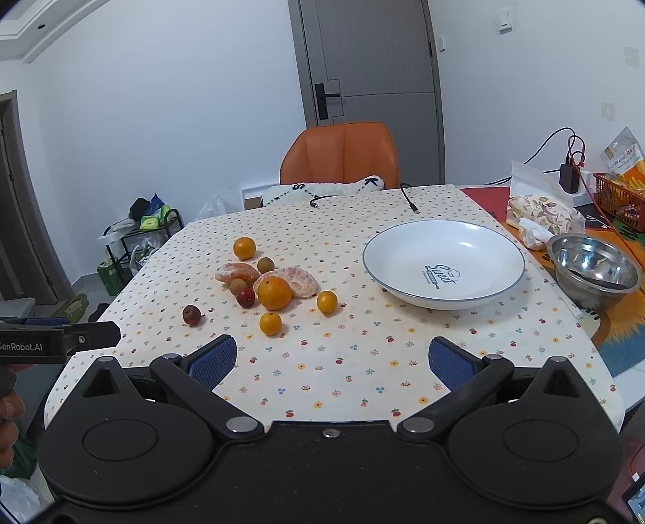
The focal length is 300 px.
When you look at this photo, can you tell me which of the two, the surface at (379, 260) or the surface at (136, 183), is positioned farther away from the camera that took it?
surface at (136, 183)
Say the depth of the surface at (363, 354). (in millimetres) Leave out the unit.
282
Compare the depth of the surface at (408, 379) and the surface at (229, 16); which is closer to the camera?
surface at (408, 379)
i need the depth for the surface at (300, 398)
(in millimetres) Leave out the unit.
245
